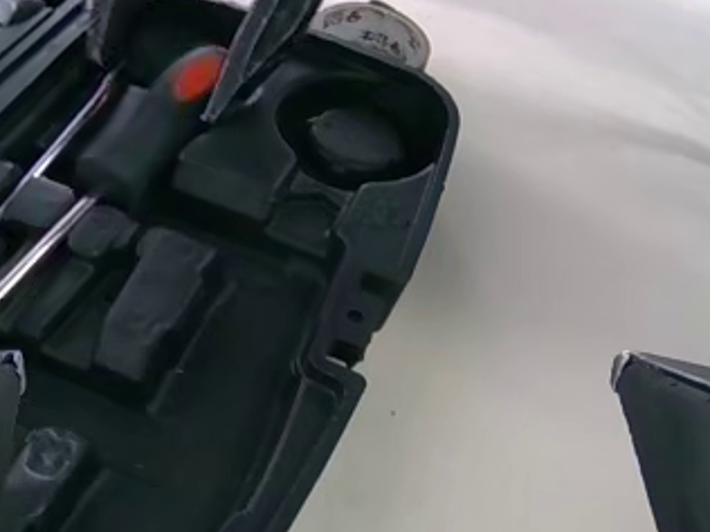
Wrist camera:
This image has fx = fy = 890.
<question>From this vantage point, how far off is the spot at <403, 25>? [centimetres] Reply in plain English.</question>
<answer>The spot at <403, 25> sits 37.9 centimetres from the camera.</answer>
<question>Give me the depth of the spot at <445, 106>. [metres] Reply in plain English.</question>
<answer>From where the picture was taken, the spot at <445, 106> is about 0.317 metres away.</answer>
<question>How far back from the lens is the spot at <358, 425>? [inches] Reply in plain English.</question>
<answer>In camera coordinates, the spot at <358, 425> has a depth of 10.0 inches.</answer>
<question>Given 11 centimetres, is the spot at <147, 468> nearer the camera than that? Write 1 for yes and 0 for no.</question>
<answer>0</answer>
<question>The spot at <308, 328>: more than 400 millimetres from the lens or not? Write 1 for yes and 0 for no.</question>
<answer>0</answer>
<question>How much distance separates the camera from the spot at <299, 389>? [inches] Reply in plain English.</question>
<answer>The distance between the lens and the spot at <299, 389> is 8.9 inches.</answer>
